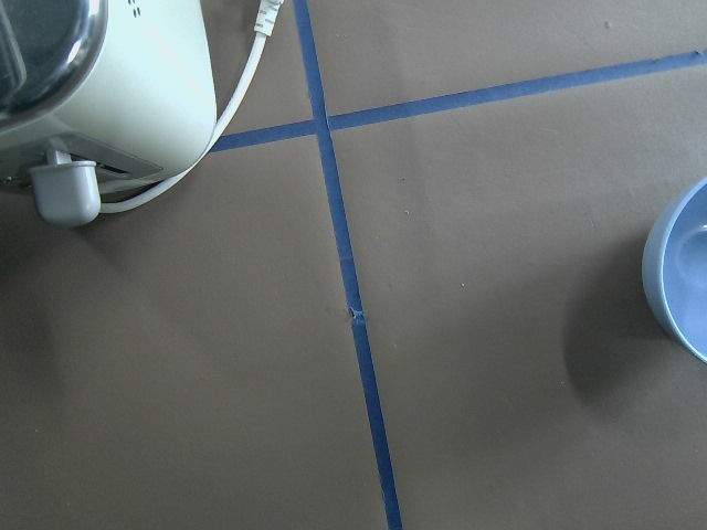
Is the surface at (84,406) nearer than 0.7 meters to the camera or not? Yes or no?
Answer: yes
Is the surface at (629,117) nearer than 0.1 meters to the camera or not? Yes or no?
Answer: no
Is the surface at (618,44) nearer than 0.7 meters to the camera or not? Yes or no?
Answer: yes
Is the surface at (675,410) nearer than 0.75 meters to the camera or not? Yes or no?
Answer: yes
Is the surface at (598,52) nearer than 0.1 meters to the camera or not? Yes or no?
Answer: no
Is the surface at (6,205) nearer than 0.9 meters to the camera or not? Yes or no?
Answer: yes
